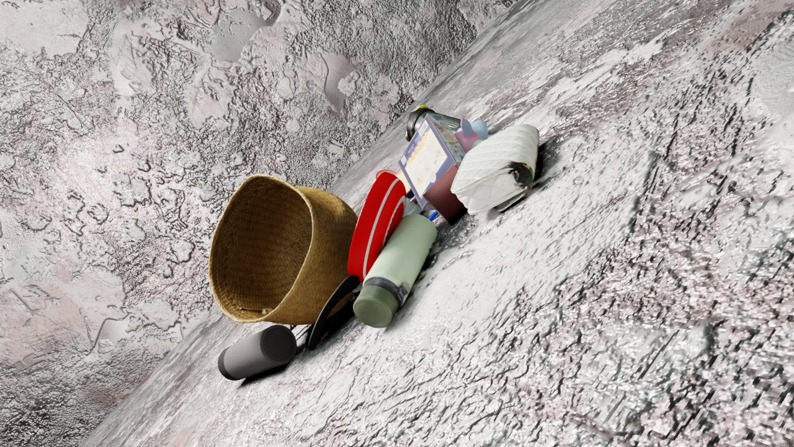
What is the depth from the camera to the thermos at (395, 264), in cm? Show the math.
Opposite edges: (427, 219), (364, 323)
Physical span parallel to the image plane ≈ 20.7 cm
Apparent span = √((427 - 364)² + (323 - 219)²) = 122 px
Focal length ≈ 570 px
Distance from the camera = focal length · physical span / apparent span = 570 · 20.7 / 122 = 96.7 cm
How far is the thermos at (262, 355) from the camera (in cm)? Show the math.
Opposite edges: (218, 366), (295, 339)
Physical span parallel to the image plane ≈ 18.0 cm
Apparent span = √((295 - 218)² + (366 - 339)²) = 82 px
Distance from the camera = focal length · physical span / apparent span = 570 · 18.0 / 82 = 125.1 cm
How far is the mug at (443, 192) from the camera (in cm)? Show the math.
Opposite edges: (426, 199), (457, 167)
Physical span parallel to the image plane ≈ 8.6 cm
Apparent span = √((457 - 426)² + (199 - 167)²) = 45 px
Distance from the camera = focal length · physical span / apparent span = 570 · 8.6 / 45 = 108.9 cm
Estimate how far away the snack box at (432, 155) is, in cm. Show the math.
Opposite edges: (429, 113), (424, 210)
Physical span parallel to the image plane ≈ 19.9 cm
Apparent span = √((429 - 424)² + (210 - 113)²) = 97 px
Distance from the camera = focal length · physical span / apparent span = 570 · 19.9 / 97 = 116.9 cm
